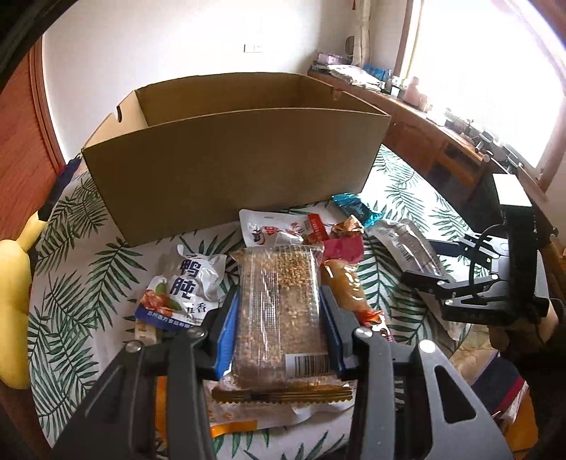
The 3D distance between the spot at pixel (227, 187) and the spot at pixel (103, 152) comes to 5 inches.
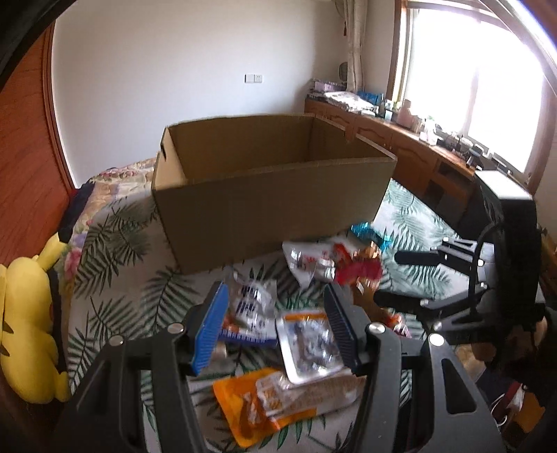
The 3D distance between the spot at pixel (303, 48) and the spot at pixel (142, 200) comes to 89 inches.
